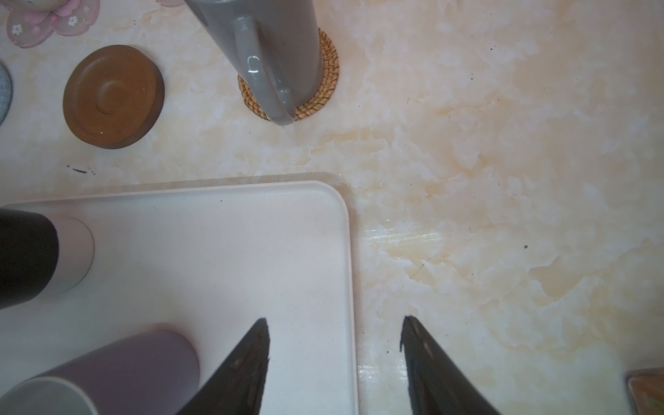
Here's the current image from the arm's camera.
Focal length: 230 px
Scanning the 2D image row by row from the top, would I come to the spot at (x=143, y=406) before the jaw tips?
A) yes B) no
B

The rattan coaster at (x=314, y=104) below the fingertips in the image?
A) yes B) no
B

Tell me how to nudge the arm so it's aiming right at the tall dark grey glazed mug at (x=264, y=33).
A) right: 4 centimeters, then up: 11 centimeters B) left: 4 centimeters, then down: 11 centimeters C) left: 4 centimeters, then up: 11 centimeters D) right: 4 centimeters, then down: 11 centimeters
C

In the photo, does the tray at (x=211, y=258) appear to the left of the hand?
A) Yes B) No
A

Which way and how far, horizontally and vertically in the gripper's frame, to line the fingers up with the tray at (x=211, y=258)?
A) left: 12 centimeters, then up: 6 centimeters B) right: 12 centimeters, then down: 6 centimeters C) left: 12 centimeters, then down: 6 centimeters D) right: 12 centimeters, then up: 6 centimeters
C

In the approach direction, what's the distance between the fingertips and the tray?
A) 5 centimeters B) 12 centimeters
B

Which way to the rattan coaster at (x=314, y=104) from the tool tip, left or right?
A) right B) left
B

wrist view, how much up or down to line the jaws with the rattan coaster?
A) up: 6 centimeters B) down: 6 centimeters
A

